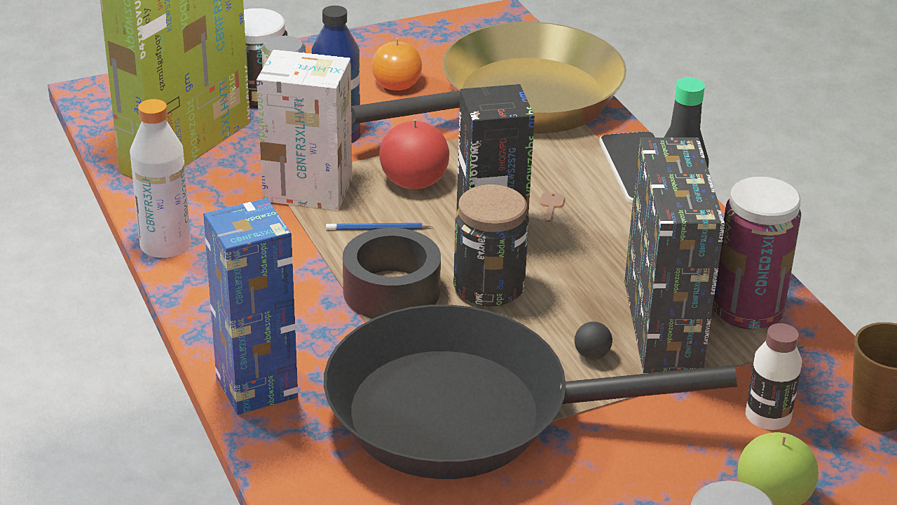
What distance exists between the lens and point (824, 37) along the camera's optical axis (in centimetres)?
418.8

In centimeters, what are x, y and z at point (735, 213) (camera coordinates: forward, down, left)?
(171.9, -4.0, -29.8)

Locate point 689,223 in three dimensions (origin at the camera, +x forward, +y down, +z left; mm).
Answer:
(1610, -28, -234)

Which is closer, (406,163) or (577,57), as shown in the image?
(406,163)

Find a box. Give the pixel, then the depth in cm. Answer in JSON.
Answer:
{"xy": [673, 254], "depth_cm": 163.0}

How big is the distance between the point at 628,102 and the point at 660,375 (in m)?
2.34

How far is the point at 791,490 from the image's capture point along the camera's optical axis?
152.3 cm

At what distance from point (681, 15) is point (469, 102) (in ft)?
8.40

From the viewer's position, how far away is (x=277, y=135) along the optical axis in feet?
6.25

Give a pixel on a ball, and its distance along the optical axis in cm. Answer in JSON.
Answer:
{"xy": [593, 340], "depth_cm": 171.1}

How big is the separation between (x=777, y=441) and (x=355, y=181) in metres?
0.68

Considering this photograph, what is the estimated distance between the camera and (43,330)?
10.374 feet

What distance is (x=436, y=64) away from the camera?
224.2 cm

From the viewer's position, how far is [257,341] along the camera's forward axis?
5.296 ft

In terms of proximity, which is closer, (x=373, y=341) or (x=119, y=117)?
(x=373, y=341)

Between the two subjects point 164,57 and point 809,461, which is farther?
point 164,57

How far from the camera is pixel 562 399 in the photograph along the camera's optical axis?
63.59 inches

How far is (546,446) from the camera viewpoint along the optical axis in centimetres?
162.9

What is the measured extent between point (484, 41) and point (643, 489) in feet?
2.75
